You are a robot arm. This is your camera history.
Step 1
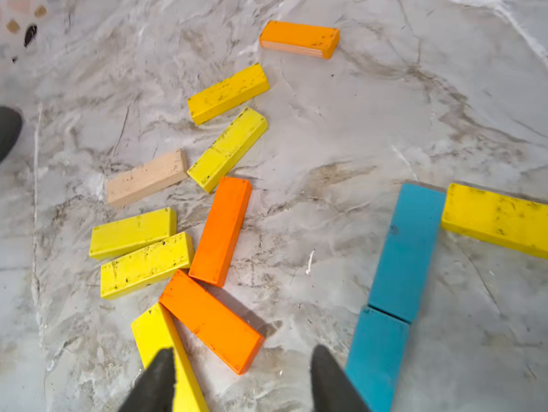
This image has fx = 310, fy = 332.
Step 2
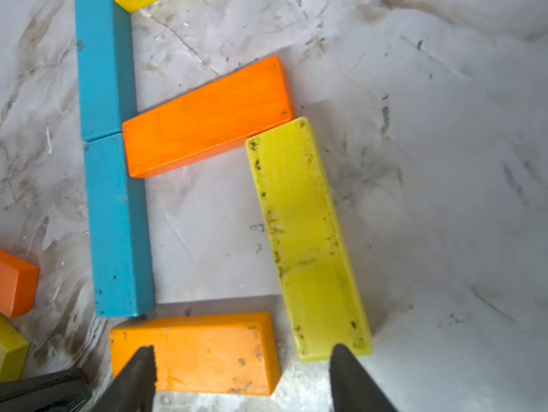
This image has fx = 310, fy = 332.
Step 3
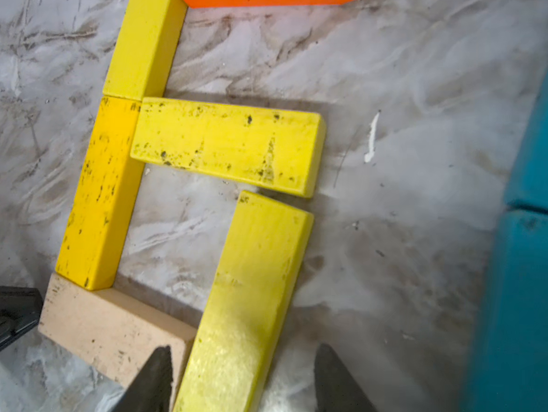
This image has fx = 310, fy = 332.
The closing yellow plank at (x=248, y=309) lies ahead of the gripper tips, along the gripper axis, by 2.5 centimeters.
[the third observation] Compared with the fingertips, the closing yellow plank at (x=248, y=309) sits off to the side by 0.1 centimeters right.
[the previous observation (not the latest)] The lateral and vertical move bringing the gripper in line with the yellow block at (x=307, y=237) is 2.5 centimeters right and 1.4 centimeters up.
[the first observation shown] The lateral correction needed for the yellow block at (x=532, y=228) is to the right.
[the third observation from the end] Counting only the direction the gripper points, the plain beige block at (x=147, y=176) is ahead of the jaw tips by 23.3 centimeters.
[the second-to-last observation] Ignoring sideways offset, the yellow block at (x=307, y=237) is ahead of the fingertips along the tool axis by 4.2 centimeters.
